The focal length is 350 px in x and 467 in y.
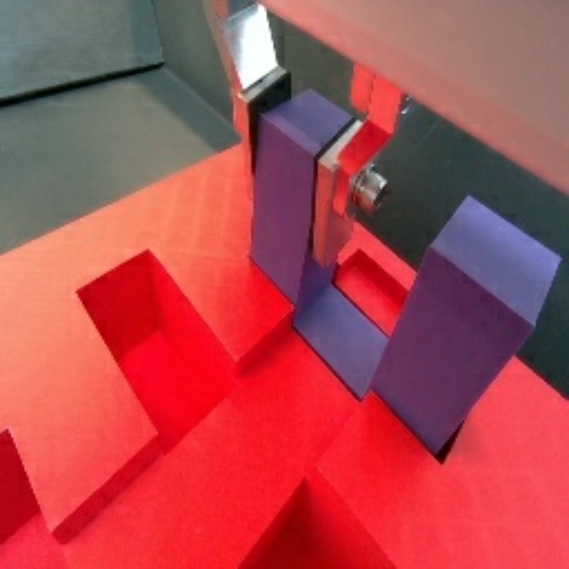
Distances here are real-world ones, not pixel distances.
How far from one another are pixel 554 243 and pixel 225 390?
19.5cm

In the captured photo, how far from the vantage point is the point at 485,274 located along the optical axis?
9.6 cm

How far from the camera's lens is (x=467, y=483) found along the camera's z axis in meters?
0.121

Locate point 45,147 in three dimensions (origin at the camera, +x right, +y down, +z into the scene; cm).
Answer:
(-18.7, -8.2, 27.6)

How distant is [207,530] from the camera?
11.0 centimetres

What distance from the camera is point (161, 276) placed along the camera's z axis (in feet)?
0.528

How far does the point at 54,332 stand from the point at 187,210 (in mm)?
75

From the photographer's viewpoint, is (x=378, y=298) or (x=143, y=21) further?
(x=143, y=21)

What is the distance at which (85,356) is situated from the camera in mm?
125

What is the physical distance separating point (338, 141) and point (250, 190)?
4.4 cm

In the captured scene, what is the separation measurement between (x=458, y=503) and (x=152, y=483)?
4.06 inches

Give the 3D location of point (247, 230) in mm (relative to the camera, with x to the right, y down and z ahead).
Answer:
(-15, -21, 177)

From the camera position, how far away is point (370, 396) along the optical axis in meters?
0.133

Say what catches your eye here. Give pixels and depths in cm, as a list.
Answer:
- free prong (478, 301): 9.5 cm

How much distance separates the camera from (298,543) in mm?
145

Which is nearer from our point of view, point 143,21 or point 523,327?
point 523,327

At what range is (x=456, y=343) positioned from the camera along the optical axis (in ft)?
0.344
